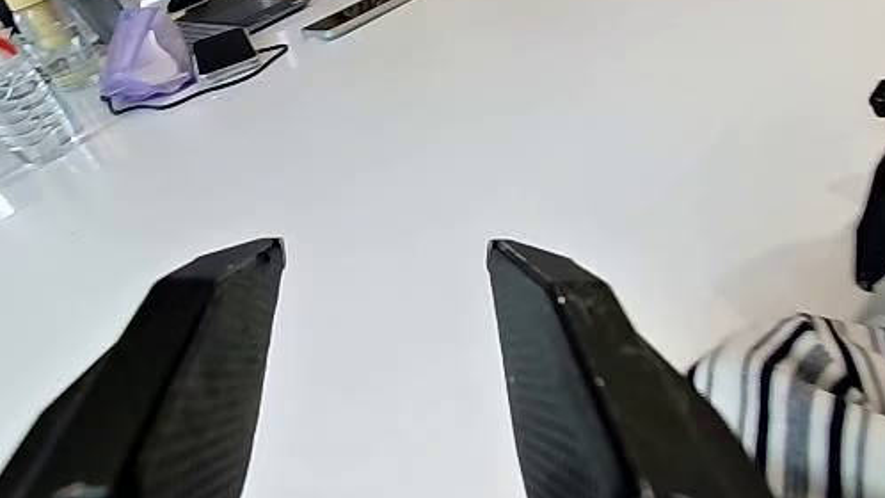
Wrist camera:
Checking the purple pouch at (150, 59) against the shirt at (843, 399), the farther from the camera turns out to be the purple pouch.
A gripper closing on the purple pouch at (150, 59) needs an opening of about 111 mm.
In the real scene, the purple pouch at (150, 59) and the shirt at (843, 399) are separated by 712 mm, point to point.
